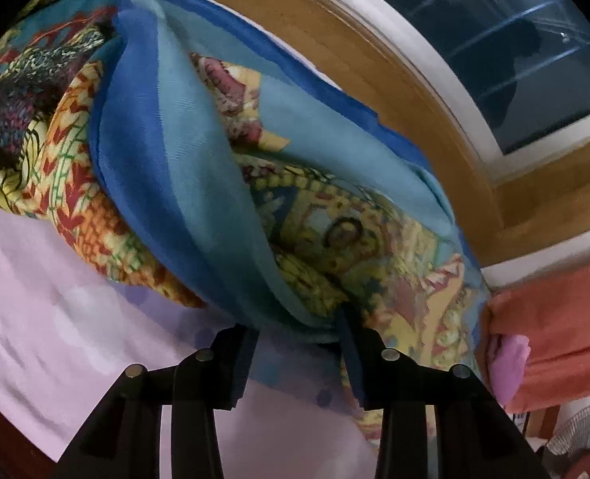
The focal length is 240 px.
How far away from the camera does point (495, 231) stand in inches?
12.08

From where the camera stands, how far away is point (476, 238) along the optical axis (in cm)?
33.1

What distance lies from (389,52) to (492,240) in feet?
1.110

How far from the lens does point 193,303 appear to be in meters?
0.094

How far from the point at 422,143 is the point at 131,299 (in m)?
0.330

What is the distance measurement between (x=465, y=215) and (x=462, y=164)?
90 millimetres

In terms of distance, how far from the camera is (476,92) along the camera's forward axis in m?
0.249

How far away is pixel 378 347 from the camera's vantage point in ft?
0.268

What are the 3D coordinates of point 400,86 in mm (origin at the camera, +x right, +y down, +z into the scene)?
(122, -180, 224)

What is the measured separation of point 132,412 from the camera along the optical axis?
0.044 m

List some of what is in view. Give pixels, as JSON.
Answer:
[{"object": "fan", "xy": [581, 431]}, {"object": "window", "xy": [517, 58]}]

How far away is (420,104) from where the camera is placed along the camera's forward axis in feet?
0.759

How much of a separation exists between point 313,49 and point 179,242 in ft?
0.889

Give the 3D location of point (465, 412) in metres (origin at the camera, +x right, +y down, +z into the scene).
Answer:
(0.049, 0.049, 0.043)

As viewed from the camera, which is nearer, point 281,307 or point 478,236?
point 281,307

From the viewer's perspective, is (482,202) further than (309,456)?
Yes

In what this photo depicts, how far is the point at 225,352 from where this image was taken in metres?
0.076

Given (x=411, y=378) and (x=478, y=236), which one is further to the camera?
(x=478, y=236)
